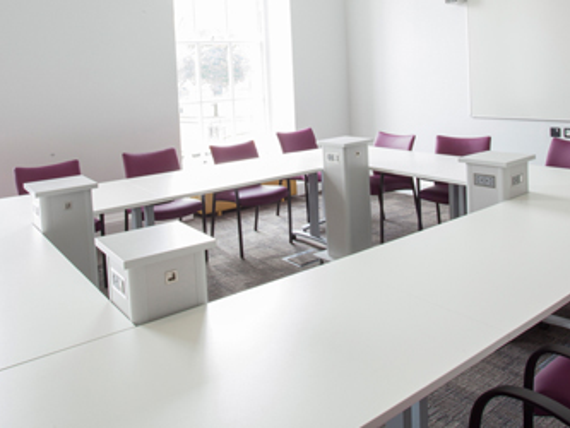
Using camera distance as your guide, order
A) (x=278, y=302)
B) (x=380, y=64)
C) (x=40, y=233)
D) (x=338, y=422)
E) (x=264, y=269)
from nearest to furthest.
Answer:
(x=338, y=422) → (x=278, y=302) → (x=40, y=233) → (x=264, y=269) → (x=380, y=64)

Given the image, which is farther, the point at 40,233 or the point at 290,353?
the point at 40,233

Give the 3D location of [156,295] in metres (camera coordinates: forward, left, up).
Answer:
(2.02, 0.42, -0.27)

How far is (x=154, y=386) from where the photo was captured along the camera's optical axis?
1590 millimetres

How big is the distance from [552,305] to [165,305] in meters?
1.25

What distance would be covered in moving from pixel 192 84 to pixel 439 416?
5.22m

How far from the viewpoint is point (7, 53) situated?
5423mm

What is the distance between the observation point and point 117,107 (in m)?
6.10

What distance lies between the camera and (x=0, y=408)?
1521 millimetres

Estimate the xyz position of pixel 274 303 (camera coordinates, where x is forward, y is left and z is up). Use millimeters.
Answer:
(2095, 34, -305)

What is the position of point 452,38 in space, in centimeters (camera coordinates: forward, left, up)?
(634, -173, 181)

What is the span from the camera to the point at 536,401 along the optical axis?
5.15ft

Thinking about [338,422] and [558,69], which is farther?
[558,69]

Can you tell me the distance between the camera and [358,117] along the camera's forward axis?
7.79 meters

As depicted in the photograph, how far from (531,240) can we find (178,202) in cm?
298

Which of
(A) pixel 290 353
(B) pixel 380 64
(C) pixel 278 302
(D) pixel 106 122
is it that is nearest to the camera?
(A) pixel 290 353

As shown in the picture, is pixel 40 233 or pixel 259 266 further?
pixel 259 266

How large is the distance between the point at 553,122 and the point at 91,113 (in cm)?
431

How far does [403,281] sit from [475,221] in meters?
0.95

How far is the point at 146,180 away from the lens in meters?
4.56

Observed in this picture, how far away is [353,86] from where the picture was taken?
779cm

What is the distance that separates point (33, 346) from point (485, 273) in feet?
5.11

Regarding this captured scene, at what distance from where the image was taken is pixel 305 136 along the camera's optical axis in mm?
6177
